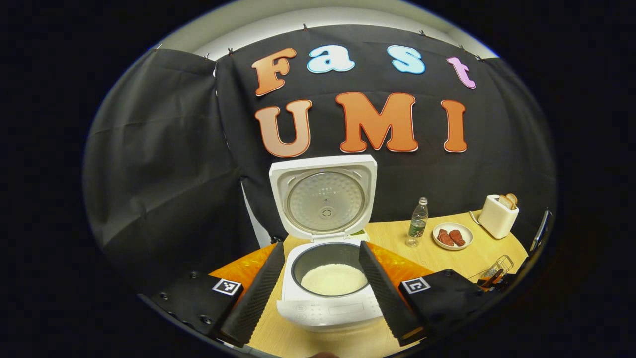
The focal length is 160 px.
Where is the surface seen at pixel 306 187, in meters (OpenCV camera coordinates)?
(-0.025, 0.015, 0.357)

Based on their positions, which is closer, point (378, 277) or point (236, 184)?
point (378, 277)

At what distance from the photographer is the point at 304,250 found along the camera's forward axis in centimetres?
39.6

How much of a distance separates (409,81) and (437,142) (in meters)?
0.338

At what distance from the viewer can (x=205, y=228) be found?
1.985ft

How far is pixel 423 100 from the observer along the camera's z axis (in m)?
0.490

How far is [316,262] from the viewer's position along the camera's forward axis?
41.7cm

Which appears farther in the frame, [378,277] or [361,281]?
[361,281]

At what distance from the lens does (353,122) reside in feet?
2.068

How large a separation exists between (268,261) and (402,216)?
0.791m

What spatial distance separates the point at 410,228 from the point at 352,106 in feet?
2.009

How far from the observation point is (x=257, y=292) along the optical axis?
0.228 feet

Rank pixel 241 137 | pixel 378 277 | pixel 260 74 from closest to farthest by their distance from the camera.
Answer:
pixel 378 277
pixel 260 74
pixel 241 137

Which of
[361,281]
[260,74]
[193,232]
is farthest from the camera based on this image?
[260,74]

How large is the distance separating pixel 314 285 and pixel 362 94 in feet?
2.636

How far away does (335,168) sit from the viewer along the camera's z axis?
1.091ft

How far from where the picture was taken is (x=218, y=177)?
0.745 metres

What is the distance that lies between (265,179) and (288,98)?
55.3cm

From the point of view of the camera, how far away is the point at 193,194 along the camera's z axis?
22.25 inches

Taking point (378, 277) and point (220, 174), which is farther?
point (220, 174)

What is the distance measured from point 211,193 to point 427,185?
1068 mm

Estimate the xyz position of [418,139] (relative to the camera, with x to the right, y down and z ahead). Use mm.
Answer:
(443, -206, 571)

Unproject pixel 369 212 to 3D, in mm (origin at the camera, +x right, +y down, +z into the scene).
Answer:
(136, 91, 393)
